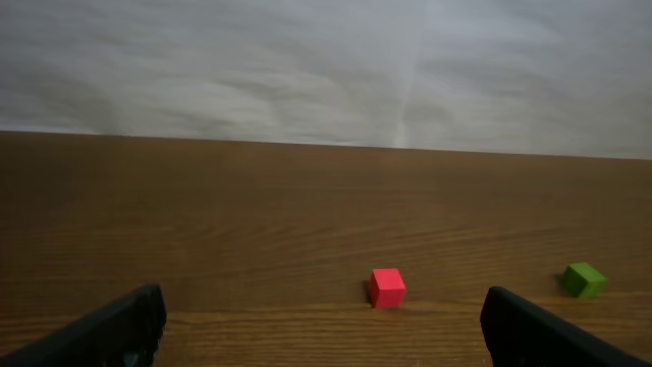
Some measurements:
> Suppose this picture is shown in a mirrored, selfie-style preview. Does the green cube near (584, 279) appear on the left or right side of the pink-red cube near (387, 287)?
Options: left | right
left
> If the green cube near (584, 279) were exchanged with the pink-red cube near (387, 287), would the green cube near (584, 279) have to travel rightward in the camera's view?
Options: no | yes
no
